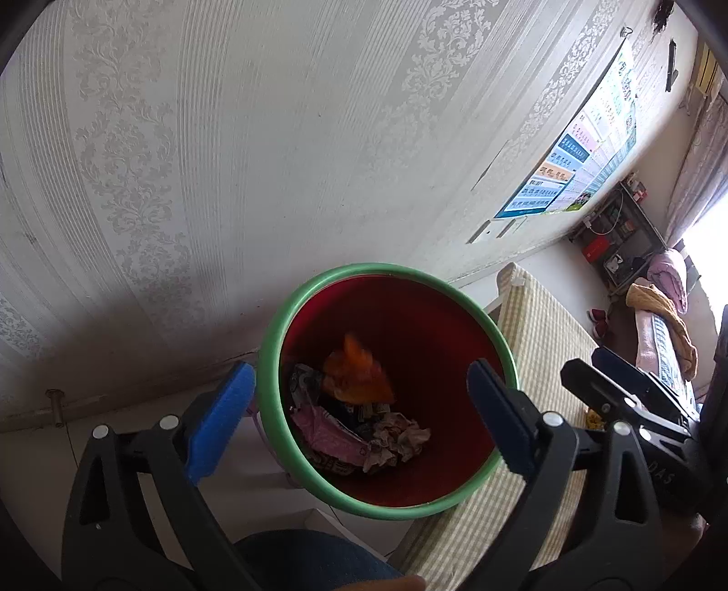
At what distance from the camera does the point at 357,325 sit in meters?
0.36

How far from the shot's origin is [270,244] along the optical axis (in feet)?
1.04

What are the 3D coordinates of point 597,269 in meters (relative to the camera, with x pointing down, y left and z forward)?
(-0.137, -2.129, 1.876)

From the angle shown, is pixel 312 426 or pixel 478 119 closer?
pixel 478 119

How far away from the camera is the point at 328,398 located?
14.80 inches

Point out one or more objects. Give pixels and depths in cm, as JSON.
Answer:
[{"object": "orange snack bag", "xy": [357, 377], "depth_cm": 36.4}]

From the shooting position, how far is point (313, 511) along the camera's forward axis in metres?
0.47

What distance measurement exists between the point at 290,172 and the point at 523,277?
40.0 centimetres

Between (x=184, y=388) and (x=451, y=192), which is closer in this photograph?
(x=451, y=192)

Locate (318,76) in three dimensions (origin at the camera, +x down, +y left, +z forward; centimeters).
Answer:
(-16.0, 3.4, 17.0)

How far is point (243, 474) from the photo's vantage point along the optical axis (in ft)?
1.55

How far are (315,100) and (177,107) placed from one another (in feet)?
0.36

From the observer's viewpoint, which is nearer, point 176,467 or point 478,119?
point 176,467

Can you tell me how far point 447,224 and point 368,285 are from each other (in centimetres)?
30.4

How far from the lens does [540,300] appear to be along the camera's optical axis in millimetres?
407

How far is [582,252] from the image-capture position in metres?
1.90

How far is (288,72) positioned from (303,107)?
0.04 m

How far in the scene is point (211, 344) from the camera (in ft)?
1.46
